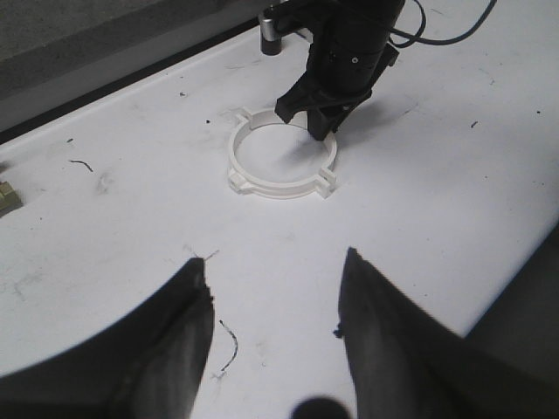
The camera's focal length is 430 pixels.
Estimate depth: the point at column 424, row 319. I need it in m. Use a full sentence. From the lens, the point at column 424, row 319 is about 0.086 metres away.
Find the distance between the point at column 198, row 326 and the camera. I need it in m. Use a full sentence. The point at column 198, row 326 appears at a camera distance of 0.104 metres.
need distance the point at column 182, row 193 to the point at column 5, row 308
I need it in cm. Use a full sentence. The point at column 5, row 308 lies at a distance from the point at column 182, row 193 of about 18.6 centimetres.
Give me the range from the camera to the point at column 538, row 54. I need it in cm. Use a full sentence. The estimated depth of the point at column 538, row 54 from the camera is 63.6 centimetres.
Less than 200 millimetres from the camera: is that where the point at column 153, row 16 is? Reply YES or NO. NO
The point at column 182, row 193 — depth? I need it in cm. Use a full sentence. The camera is separated from the point at column 182, row 193 by 45.8 centimetres.
